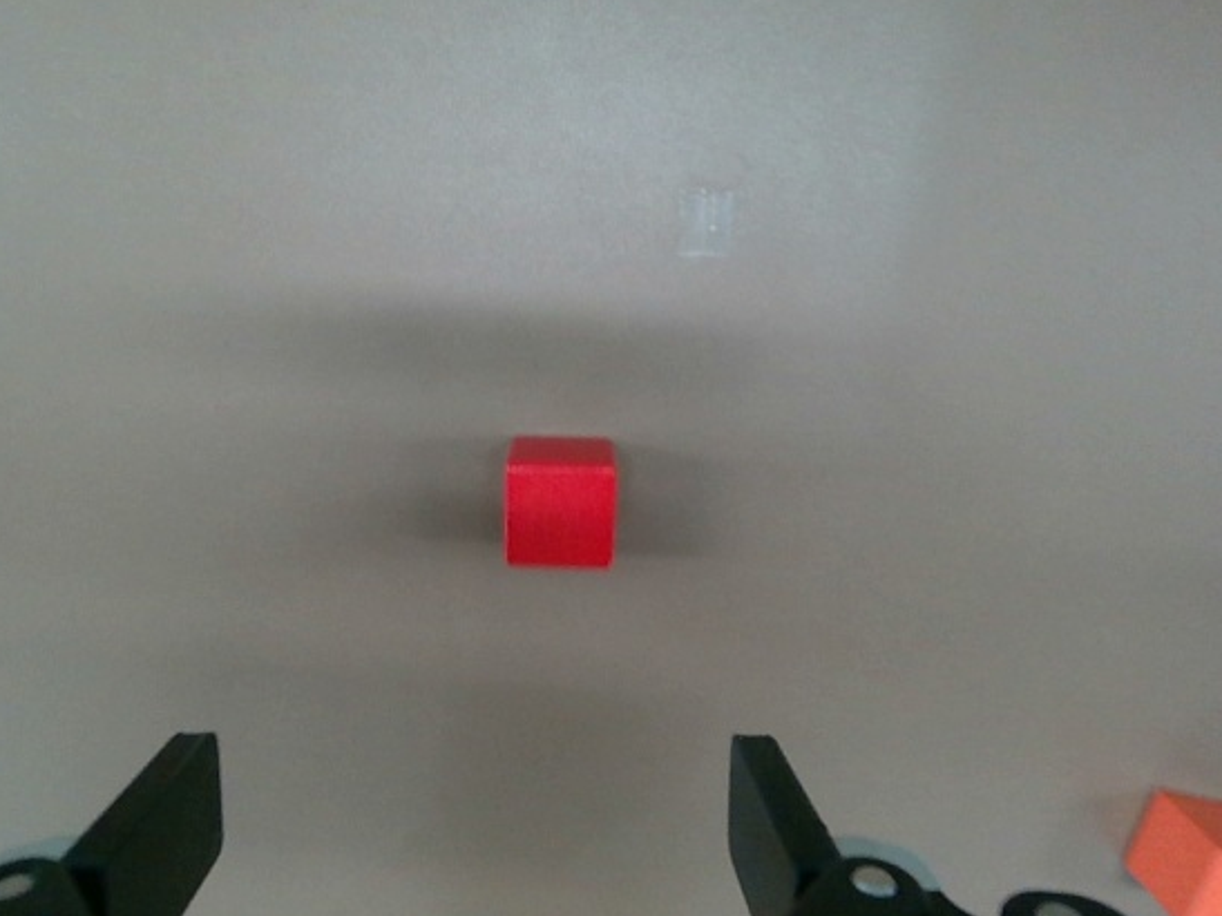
Operator: If the arm was aimed at the red block at pixel (x=561, y=479) but stopped at the orange cube at pixel (x=1182, y=854), on which side of its target did it miss, left or right?
Robot: right
Operator: Which sits closer to the frame's right border: the orange cube at pixel (x=1182, y=854) or the red block at pixel (x=561, y=479)?
Robot: the orange cube
